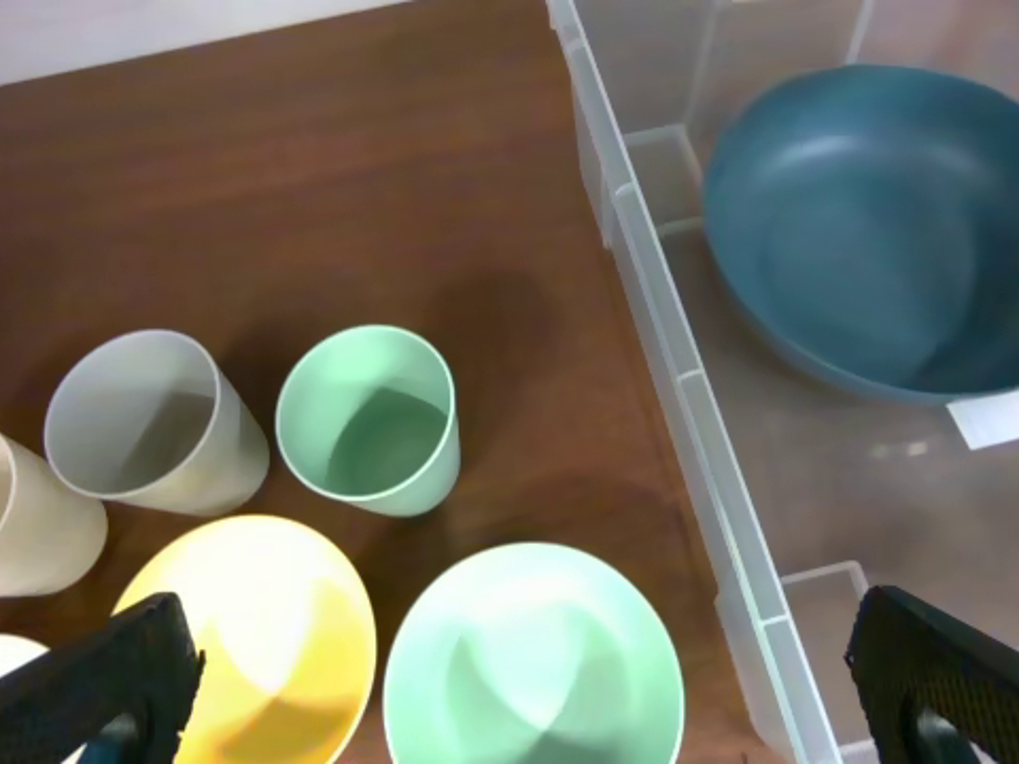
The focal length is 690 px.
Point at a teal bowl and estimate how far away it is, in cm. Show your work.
Pixel: (536, 680)
Opposite edges: (391, 653), (676, 653)
Span in pixels = 676 - 391 = 285 px
True span: about 11.9 cm
Depth = focal length * true span / span in pixels = 690 * 11.9 / 285 = 28.8 cm
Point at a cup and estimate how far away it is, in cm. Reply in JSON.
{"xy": [366, 425], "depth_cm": 36.1}
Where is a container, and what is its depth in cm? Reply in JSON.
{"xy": [852, 499], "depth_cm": 34.5}
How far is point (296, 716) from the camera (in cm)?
31.7
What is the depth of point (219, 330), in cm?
40.6
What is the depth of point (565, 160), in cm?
44.3
